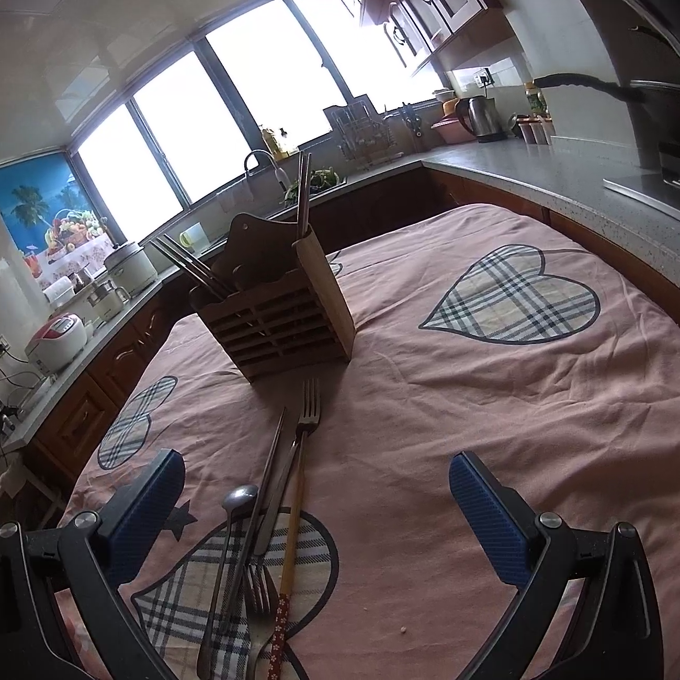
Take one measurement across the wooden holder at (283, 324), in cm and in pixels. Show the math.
Physical size: about 15.5 cm
Edges: (207, 326), (331, 270)
Size in pixels = sqrt((331 - 207)^2 + (326 - 270)^2) = 136 px
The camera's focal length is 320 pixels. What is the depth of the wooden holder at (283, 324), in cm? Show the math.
Depth = focal length * physical size / size in pixels = 320 * 15.5 / 136 = 36.5 cm
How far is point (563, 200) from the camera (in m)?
0.315
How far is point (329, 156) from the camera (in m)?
1.574
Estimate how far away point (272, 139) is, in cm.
157.1
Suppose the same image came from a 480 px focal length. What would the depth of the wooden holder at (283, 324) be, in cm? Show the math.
Depth = focal length * physical size / size in pixels = 480 * 15.5 / 136 = 54.7 cm
